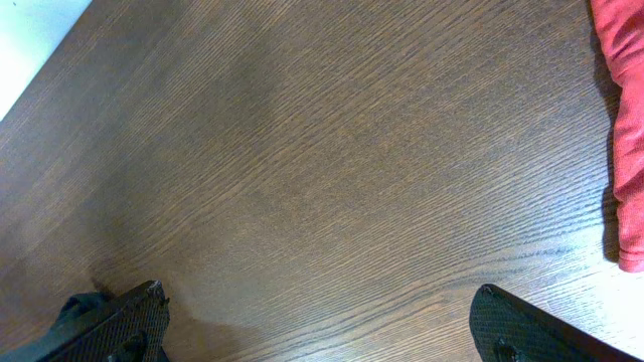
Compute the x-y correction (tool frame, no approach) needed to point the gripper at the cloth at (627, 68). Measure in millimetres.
188 millimeters to the right, 51 millimeters up.

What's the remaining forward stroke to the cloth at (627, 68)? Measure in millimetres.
139 millimeters.

